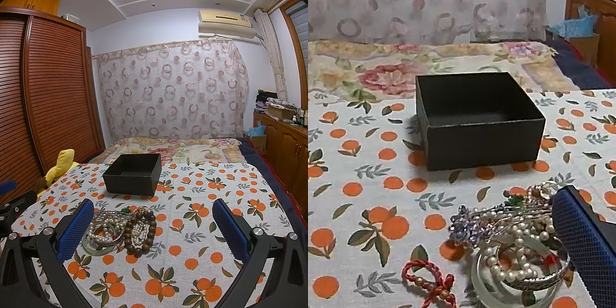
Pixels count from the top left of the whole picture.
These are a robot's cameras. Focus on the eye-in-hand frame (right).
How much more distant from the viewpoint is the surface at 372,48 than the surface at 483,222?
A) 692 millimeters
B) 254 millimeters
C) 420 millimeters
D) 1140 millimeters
D

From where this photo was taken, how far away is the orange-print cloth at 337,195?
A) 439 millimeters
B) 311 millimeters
B

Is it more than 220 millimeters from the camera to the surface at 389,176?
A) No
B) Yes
B

